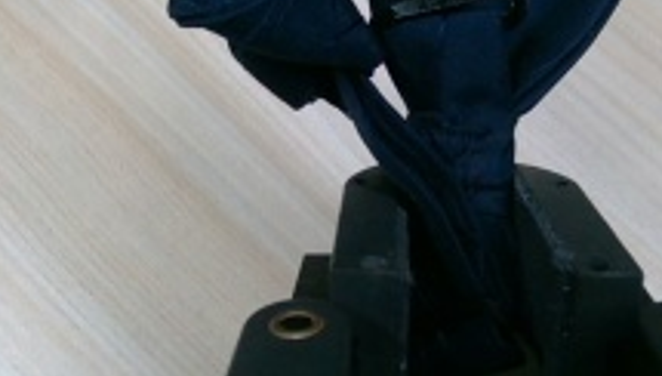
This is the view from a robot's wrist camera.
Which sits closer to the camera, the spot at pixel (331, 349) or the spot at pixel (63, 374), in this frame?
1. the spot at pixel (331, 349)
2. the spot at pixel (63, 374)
1.
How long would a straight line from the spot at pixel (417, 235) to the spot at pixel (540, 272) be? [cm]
1.9 cm
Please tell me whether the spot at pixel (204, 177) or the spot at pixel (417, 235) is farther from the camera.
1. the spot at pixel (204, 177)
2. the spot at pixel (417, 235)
1.
